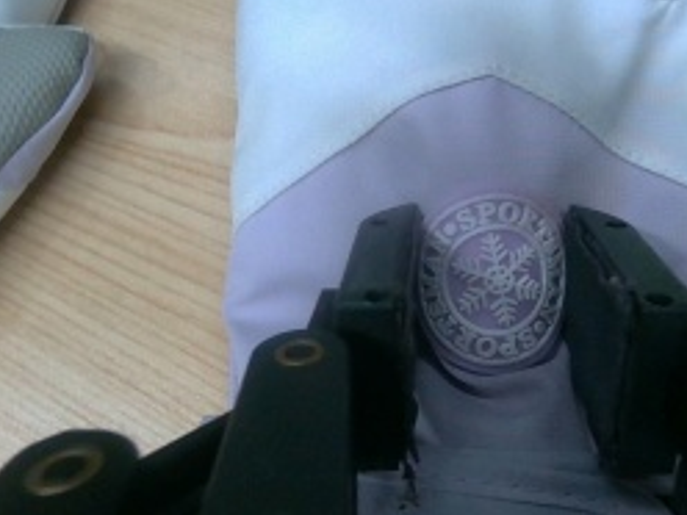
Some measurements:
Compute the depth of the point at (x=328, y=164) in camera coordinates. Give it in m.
About 0.098 m.
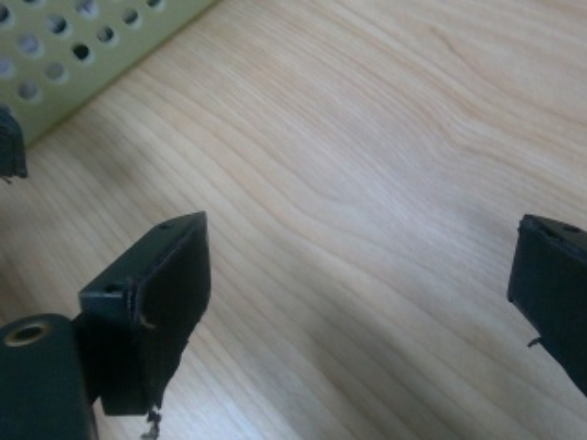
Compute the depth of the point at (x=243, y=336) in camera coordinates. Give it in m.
About 0.141 m.
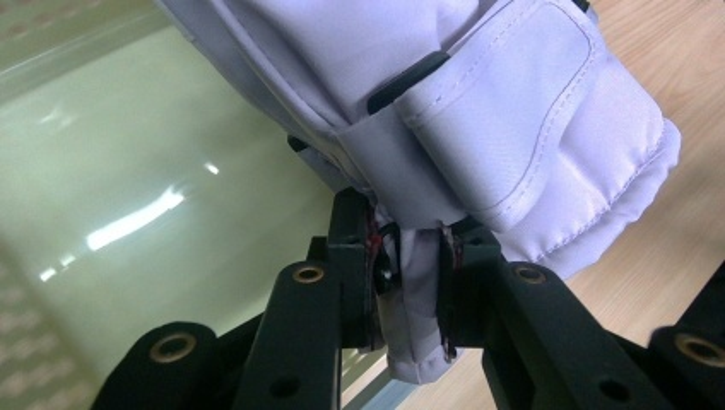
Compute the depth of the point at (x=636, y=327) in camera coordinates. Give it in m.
About 0.274 m.
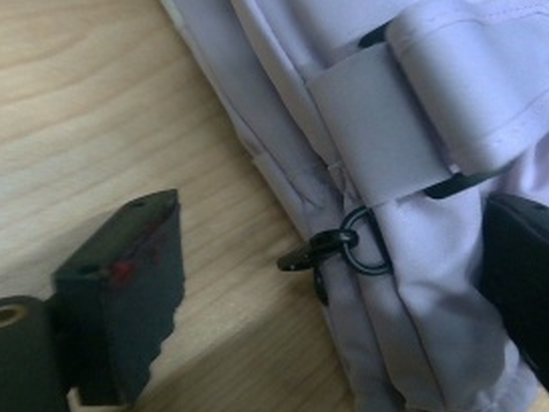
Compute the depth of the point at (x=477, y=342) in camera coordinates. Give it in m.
About 0.086 m.
